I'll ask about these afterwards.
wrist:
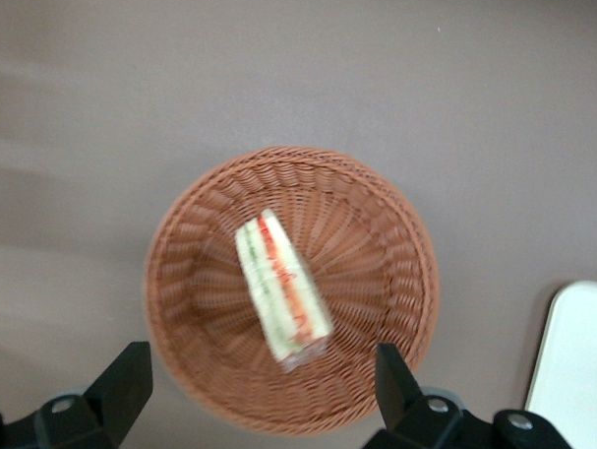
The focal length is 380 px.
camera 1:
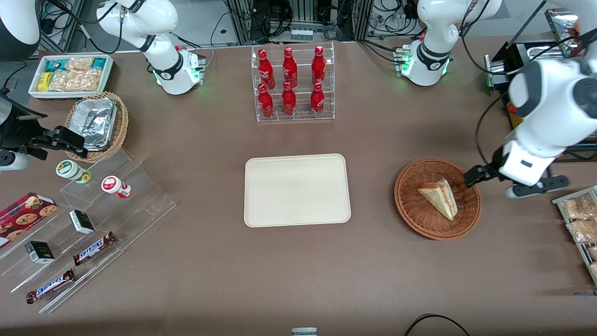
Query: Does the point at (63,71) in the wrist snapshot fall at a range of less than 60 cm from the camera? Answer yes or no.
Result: Yes.
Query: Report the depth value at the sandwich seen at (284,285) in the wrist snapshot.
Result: About 33.0 cm.
